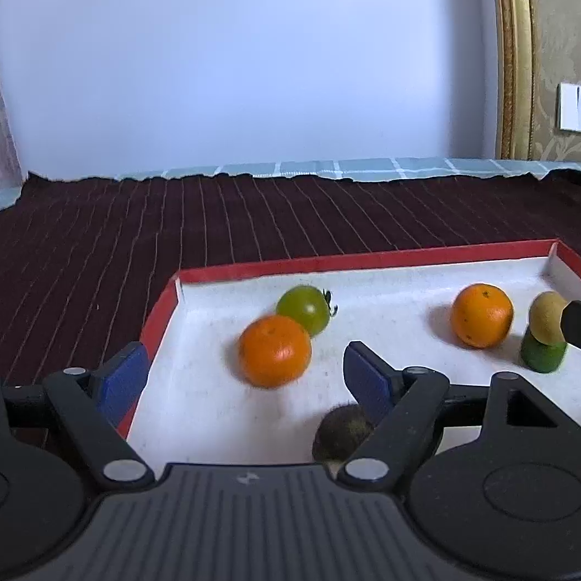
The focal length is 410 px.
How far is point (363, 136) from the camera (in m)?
0.828
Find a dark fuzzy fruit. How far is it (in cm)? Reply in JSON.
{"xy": [342, 437], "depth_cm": 17.0}
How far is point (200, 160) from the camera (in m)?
0.938
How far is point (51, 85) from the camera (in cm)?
92.3
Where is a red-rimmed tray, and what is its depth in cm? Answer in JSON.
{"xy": [361, 264], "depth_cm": 28.9}
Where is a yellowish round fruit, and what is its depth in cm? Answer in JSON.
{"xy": [549, 309], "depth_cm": 18.4}
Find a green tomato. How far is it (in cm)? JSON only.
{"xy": [305, 309], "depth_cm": 25.4}
